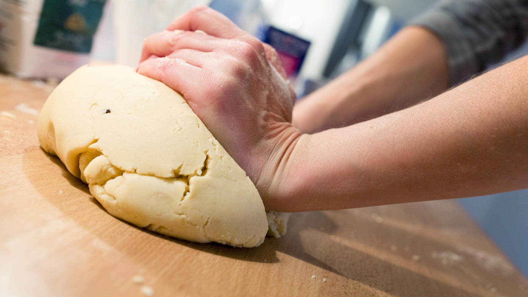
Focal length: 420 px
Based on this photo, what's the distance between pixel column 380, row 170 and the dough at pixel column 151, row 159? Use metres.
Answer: 0.180
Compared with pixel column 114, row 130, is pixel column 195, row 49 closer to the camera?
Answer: No.
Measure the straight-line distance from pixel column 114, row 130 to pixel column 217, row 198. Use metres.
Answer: 0.093
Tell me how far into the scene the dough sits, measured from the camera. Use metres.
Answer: 0.303
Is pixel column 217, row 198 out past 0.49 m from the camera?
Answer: No.
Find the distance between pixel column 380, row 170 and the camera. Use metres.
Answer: 0.339
